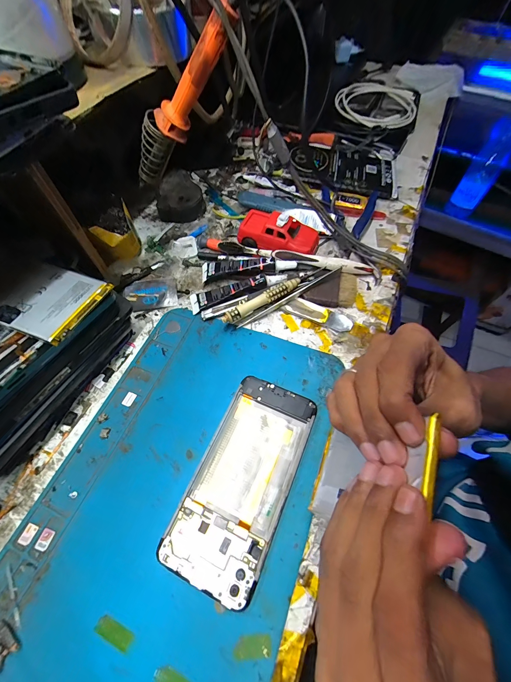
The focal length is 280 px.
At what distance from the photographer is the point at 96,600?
0.184m

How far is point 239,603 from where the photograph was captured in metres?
0.177

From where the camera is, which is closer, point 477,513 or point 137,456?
point 137,456

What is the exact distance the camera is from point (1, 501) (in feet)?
0.703

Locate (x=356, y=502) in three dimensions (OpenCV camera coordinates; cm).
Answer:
(4.7, 7.6, 13.0)

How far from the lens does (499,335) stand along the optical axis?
1244 millimetres

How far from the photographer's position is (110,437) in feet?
0.773

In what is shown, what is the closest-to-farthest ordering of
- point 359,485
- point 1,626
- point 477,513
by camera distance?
point 359,485
point 1,626
point 477,513

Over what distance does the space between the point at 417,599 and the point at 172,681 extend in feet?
0.560

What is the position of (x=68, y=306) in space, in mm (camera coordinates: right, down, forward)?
(-142, -26, 210)

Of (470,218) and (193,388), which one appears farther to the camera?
(470,218)

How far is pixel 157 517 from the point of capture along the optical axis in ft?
0.678

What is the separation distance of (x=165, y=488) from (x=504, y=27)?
112.3 centimetres

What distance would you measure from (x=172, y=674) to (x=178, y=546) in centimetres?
6.3

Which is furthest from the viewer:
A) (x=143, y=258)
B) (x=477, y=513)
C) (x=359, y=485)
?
(x=143, y=258)

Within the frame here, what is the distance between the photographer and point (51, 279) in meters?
0.225

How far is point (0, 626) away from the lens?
17.7cm

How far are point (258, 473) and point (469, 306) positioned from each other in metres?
1.347

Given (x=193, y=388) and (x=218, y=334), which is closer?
(x=193, y=388)

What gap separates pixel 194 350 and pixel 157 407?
0.064m

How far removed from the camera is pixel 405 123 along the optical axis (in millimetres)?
473

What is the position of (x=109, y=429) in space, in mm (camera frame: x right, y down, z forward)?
(-126, 76, 239)

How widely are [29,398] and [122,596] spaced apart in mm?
153
